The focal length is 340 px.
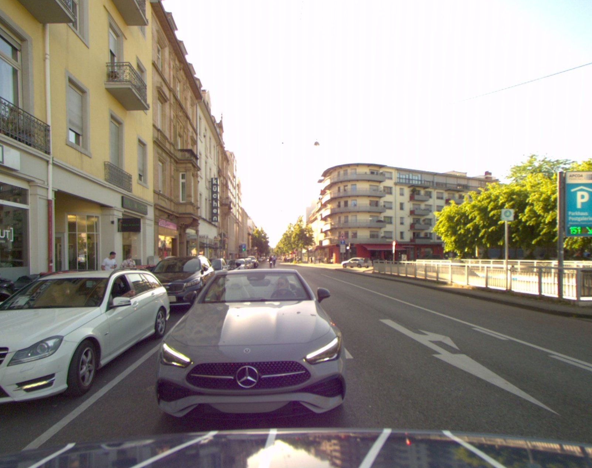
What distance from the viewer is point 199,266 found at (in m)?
10.9

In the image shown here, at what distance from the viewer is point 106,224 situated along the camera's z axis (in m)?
13.9

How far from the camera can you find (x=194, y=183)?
25412 millimetres

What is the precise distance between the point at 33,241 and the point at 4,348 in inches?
291

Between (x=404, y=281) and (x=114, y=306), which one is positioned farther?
(x=404, y=281)

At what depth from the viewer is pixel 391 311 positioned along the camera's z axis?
9.96 metres

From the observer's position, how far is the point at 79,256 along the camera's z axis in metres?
15.0

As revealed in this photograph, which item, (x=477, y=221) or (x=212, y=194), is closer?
(x=477, y=221)

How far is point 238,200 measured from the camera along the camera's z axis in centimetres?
6828

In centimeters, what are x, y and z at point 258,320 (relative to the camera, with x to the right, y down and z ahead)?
(-44, 99, 377)

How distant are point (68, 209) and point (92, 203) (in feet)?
5.03

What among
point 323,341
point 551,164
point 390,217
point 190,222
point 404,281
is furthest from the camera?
point 390,217

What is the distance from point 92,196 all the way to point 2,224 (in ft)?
9.38

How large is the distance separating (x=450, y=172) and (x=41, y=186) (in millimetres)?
84366

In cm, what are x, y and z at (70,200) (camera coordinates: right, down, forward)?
(-898, -133, 1290)

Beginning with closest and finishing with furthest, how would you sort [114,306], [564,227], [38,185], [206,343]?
1. [206,343]
2. [114,306]
3. [38,185]
4. [564,227]

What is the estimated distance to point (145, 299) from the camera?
6117 mm

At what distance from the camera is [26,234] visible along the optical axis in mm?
9063

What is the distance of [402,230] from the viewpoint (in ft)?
219

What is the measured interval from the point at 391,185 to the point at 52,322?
66.0 metres

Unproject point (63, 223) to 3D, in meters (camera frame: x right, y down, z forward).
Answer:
(-9.25, -0.41, 12.82)

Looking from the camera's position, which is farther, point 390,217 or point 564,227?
point 390,217

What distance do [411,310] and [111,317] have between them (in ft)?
27.7
